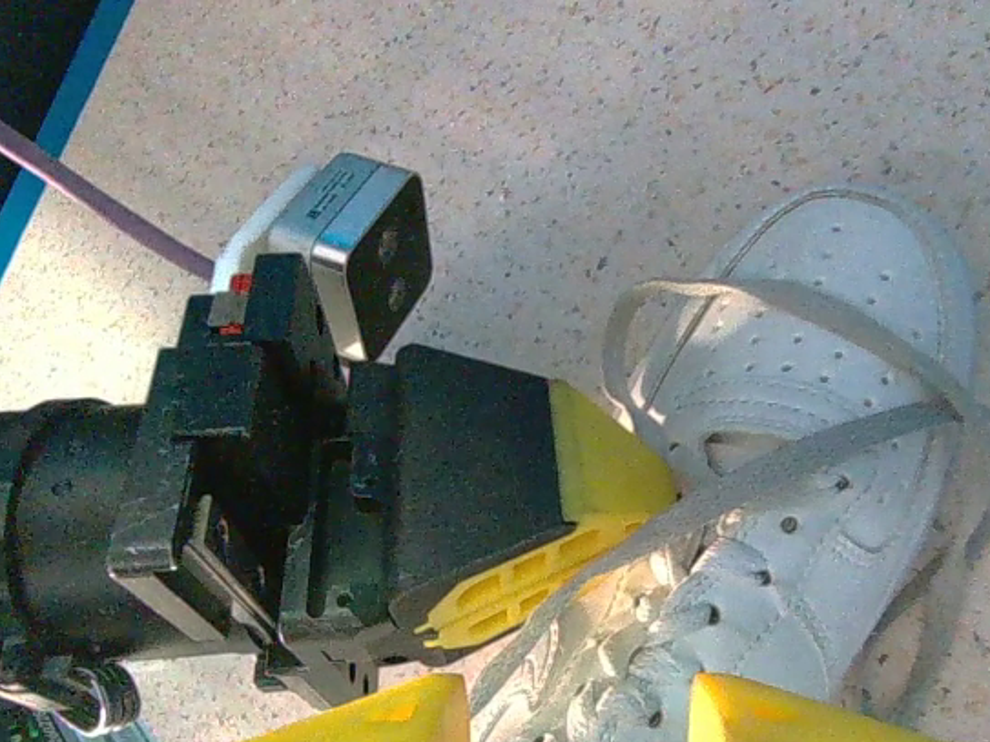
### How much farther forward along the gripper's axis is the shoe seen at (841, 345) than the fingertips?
About 3.6 in along the axis.

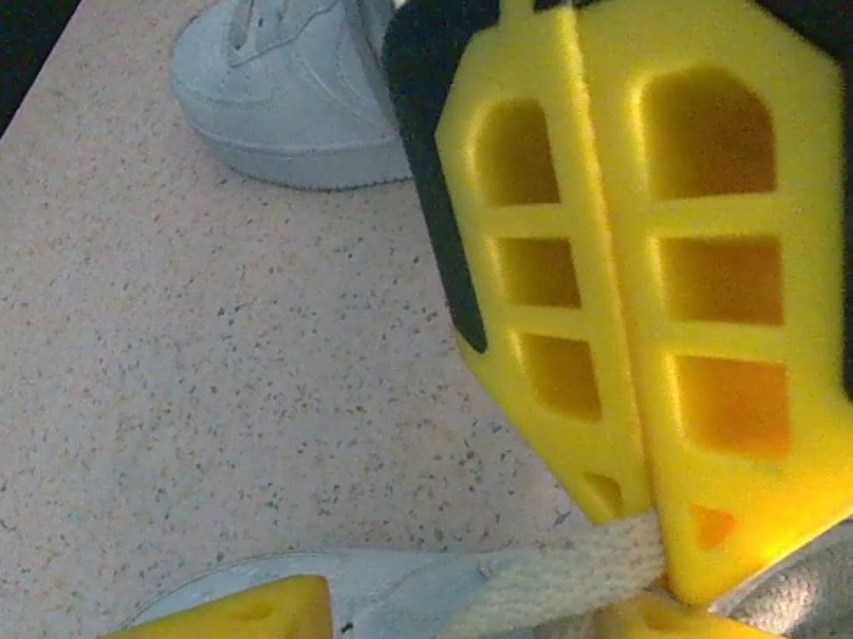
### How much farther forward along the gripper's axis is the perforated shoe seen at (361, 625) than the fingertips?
About 1.5 in along the axis.

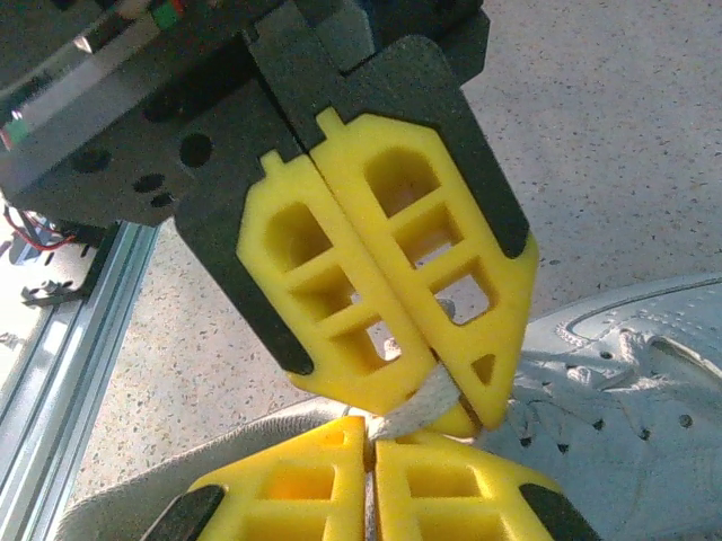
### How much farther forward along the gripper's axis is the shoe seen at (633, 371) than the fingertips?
About 1.8 in along the axis.

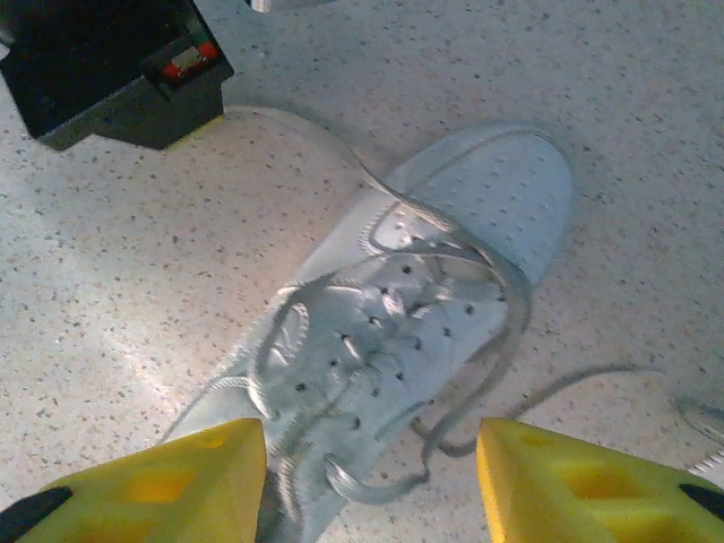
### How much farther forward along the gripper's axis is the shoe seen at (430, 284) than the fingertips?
About 3.4 in along the axis.

